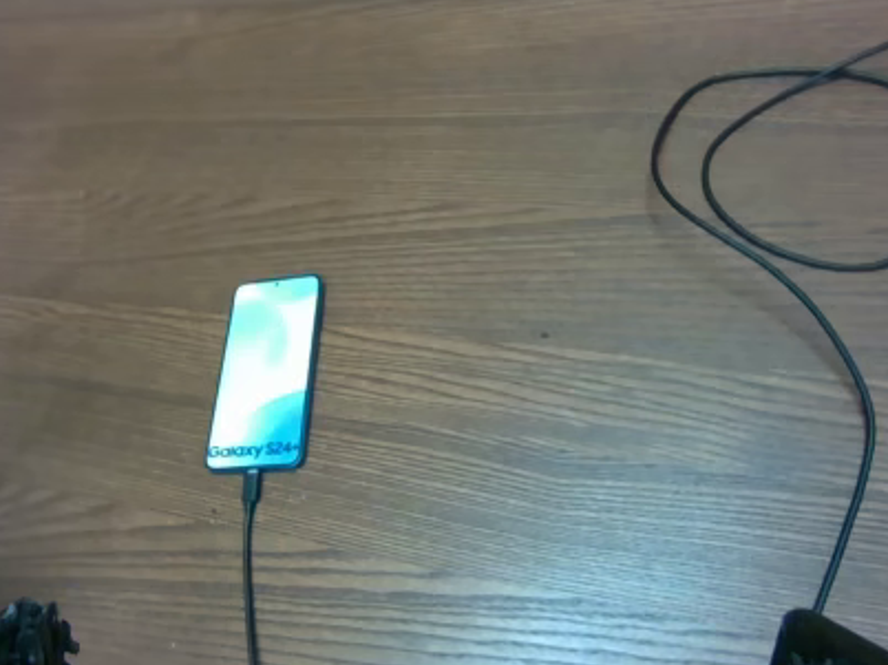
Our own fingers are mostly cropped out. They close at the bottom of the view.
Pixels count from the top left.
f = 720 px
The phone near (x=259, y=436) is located seventeen inches from the end effector's fingertips.
